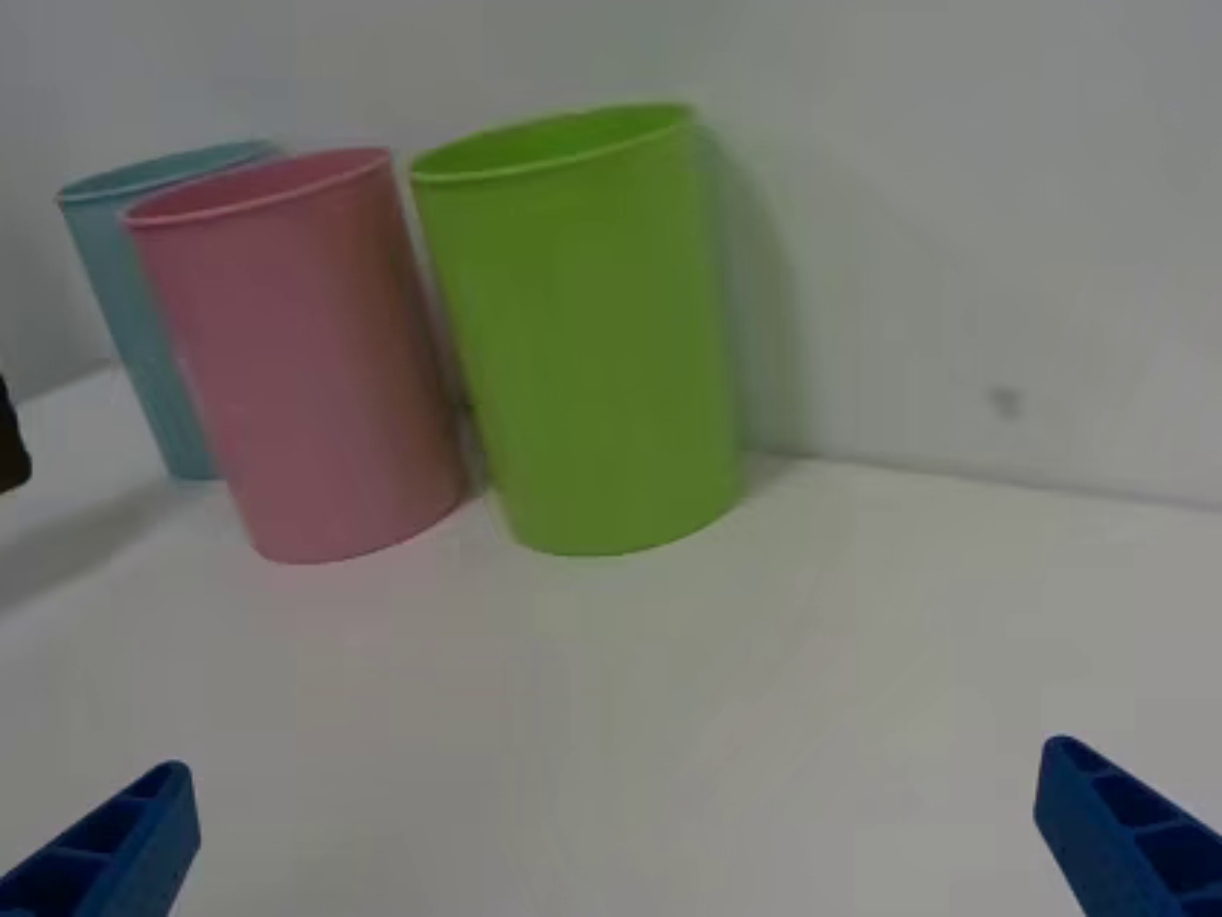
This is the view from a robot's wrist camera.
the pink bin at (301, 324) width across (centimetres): 13.9
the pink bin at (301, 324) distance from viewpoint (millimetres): 627
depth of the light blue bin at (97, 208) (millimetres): 800
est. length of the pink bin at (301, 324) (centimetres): 25.2
